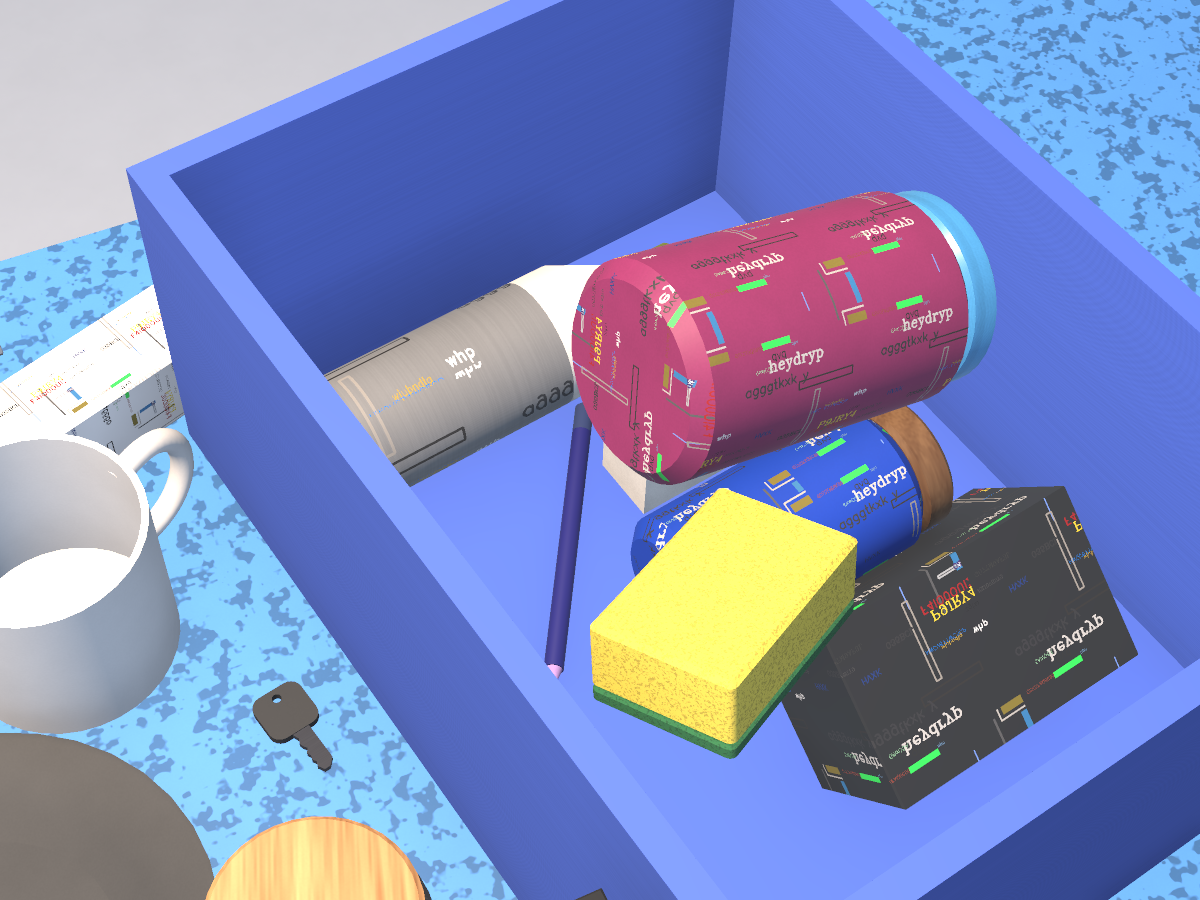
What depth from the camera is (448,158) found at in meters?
0.85

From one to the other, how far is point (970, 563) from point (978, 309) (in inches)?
3.80

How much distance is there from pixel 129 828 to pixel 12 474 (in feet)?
0.50

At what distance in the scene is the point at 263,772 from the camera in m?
0.80

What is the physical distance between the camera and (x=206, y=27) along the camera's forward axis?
202.6cm

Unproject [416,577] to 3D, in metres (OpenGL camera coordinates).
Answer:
(-0.062, -0.043, -0.672)

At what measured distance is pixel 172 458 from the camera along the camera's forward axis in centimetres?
82.8

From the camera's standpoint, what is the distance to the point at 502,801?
28.17 inches

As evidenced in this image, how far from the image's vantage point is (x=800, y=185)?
916mm

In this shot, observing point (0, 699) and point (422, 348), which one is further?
point (422, 348)

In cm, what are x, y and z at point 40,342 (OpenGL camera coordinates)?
(-26.2, 5.0, -92.5)

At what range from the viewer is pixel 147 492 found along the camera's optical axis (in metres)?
0.88

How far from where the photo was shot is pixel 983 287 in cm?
73.5

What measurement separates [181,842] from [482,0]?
1442 millimetres

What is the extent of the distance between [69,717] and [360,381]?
0.594 feet

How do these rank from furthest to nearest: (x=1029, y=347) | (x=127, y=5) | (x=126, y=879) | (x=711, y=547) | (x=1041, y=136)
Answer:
(x=127, y=5)
(x=1041, y=136)
(x=1029, y=347)
(x=126, y=879)
(x=711, y=547)

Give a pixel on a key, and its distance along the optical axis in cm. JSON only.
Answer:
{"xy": [292, 720], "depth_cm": 80.7}

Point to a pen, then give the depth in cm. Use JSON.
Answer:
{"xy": [568, 542], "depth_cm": 85.2}

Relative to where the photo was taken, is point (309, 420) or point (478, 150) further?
point (478, 150)
